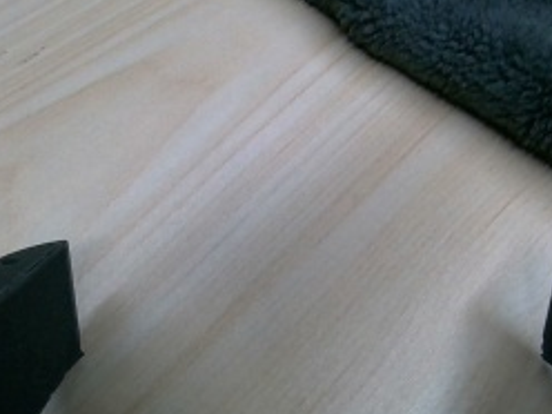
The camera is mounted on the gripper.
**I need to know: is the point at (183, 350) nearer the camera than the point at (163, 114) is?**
yes

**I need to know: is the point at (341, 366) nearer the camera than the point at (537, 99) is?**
yes

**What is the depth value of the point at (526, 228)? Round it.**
11 centimeters

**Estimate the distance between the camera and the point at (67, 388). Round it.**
9 centimeters

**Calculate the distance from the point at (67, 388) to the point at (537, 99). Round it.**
12 centimeters

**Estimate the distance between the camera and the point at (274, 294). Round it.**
10 centimeters

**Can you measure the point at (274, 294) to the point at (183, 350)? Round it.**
2 centimeters

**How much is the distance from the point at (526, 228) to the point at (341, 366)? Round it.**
5 centimeters

